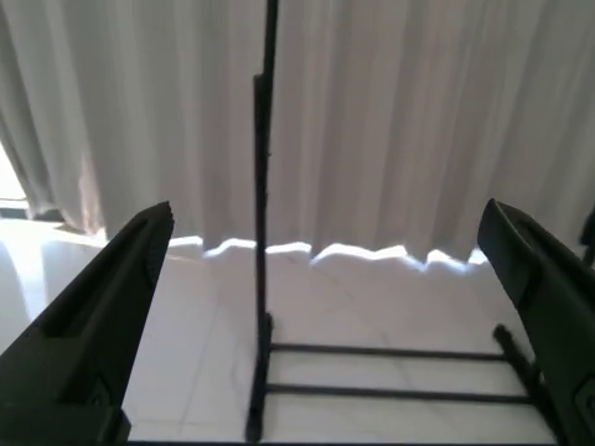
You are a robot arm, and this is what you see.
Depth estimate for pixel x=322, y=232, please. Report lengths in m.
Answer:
Close to 1.54 m.
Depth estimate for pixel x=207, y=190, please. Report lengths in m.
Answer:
Close to 1.47 m.
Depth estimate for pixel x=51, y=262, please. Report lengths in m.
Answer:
Close to 1.42 m.
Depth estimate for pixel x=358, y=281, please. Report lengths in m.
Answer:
Close to 1.44 m.
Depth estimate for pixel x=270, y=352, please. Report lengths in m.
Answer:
Close to 1.11 m.
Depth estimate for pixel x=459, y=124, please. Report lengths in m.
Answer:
Close to 1.35 m.
